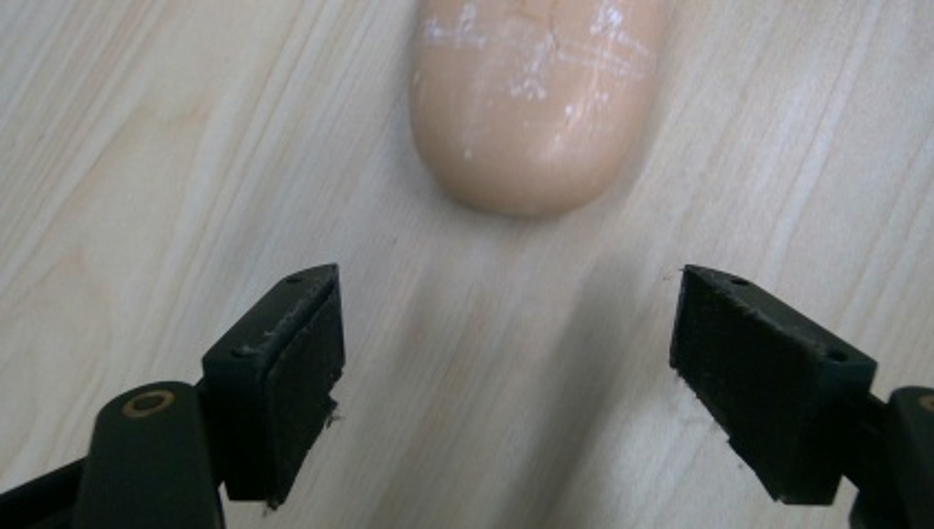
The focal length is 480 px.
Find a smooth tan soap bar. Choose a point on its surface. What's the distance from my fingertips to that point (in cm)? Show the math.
Where the fingertips would meet: pixel (508, 296), depth ≈ 11.4 cm
Smooth tan soap bar: pixel (534, 87), depth ≈ 10.1 cm
Forward = object depth - fingertip depth = 10.1 - 11.4 = -1.3 cm
Right of the fingertips ≈ 0.5 cm
Down from the fingertips ≈ -4.5 cm
Straight-line distance = √(forward² + right² + down²) = √((-1.3)² + 0.5² + (-4.5)²) = 4.7 cm
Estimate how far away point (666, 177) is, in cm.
12.6
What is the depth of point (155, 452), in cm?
5.4
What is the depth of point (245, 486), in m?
0.07
